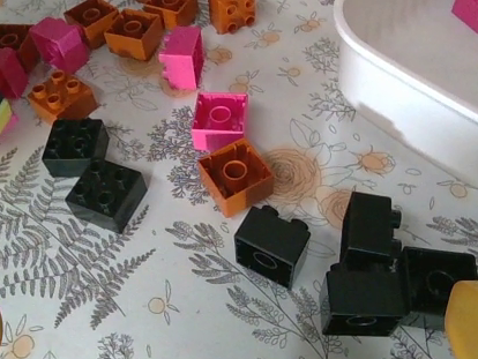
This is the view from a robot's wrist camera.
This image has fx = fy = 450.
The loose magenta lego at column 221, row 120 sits 28.3 centimetres from the camera.
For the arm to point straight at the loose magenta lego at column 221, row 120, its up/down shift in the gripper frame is 3.9 centimetres down.
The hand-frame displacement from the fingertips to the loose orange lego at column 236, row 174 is 1.0 centimetres to the right, 5.7 centimetres down and 15.4 centimetres forward.
